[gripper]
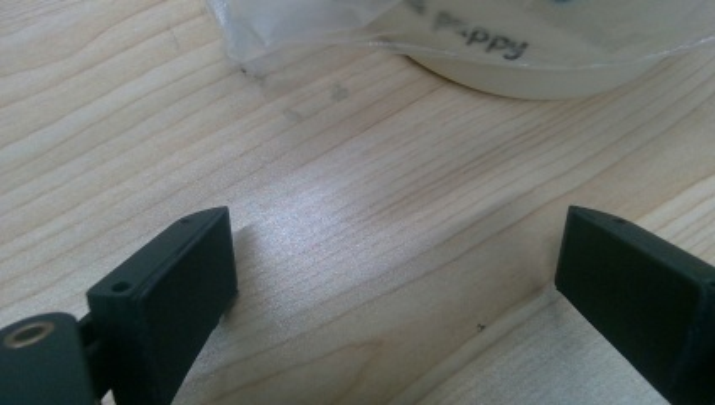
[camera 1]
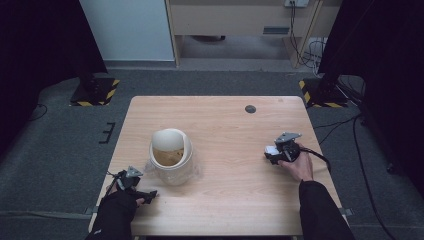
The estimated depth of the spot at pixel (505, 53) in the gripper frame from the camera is 9.9cm.
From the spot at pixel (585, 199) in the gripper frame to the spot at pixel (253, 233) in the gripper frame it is 10.1cm.
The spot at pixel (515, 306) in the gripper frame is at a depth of 10.2cm.
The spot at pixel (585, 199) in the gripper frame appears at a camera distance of 11.2cm.
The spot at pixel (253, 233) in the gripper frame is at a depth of 10.4cm.
